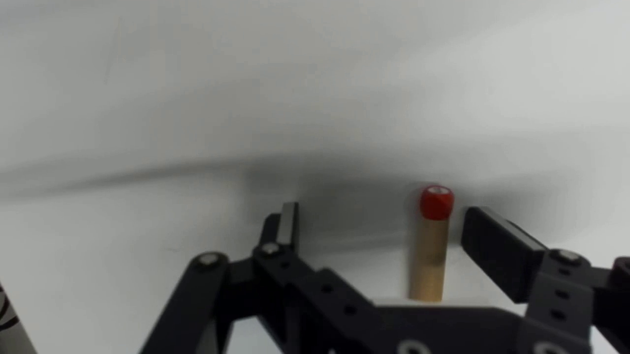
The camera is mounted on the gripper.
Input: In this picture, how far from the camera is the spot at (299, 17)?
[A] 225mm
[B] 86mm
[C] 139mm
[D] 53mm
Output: C
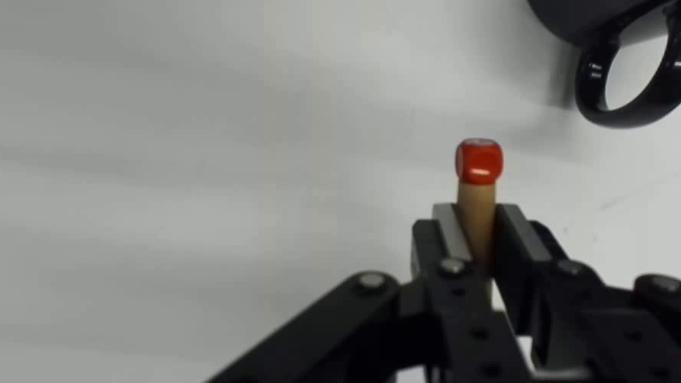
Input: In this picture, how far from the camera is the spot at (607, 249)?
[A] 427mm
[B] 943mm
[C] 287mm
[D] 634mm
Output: C
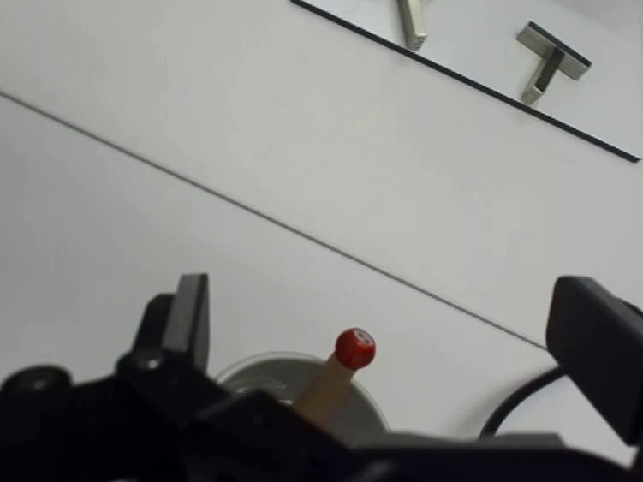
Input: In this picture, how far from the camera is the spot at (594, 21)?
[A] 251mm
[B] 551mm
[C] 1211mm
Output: B
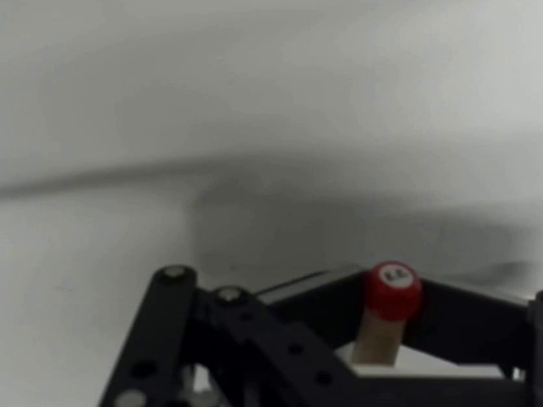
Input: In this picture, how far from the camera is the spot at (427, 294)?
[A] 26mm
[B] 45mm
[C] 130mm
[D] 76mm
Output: C
